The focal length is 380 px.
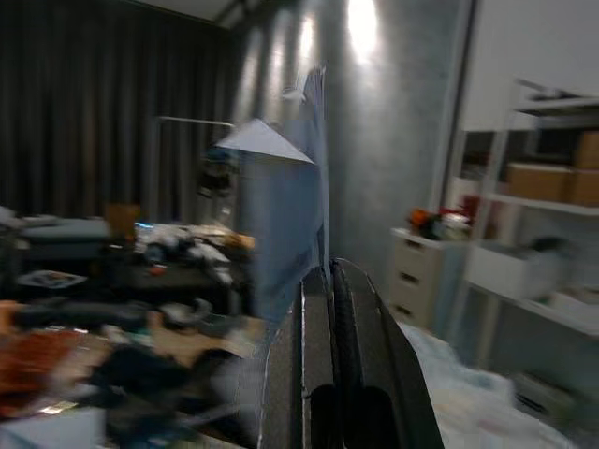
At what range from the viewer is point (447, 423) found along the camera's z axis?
0.269 metres

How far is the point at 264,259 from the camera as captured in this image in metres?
0.132

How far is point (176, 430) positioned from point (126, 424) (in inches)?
1.59

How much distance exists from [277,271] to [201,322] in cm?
56.0

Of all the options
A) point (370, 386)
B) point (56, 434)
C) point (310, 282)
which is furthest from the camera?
point (56, 434)

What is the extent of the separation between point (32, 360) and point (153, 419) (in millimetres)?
206

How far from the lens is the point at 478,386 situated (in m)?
0.325

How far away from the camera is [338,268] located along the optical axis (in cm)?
9.5

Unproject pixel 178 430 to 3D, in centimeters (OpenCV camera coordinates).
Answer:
(-10.0, 17.0, 31.3)

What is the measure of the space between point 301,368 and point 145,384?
31.4 cm

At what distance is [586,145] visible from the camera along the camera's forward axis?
986mm

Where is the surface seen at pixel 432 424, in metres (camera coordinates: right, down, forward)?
(0.022, 0.033, 0.063)

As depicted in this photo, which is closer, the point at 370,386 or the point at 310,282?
the point at 370,386

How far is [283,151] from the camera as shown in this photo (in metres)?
0.122

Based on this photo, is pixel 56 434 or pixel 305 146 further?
pixel 56 434

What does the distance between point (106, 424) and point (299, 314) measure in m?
0.287

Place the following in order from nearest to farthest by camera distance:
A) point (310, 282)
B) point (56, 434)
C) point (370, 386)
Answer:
point (370, 386)
point (310, 282)
point (56, 434)

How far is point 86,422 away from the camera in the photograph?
0.285 meters

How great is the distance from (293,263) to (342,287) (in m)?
0.038

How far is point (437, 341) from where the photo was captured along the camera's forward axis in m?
0.373

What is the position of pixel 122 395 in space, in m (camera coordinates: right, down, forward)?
(-0.151, 0.145, 0.323)

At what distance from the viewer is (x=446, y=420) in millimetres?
272

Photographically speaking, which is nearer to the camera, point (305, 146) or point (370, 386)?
point (370, 386)
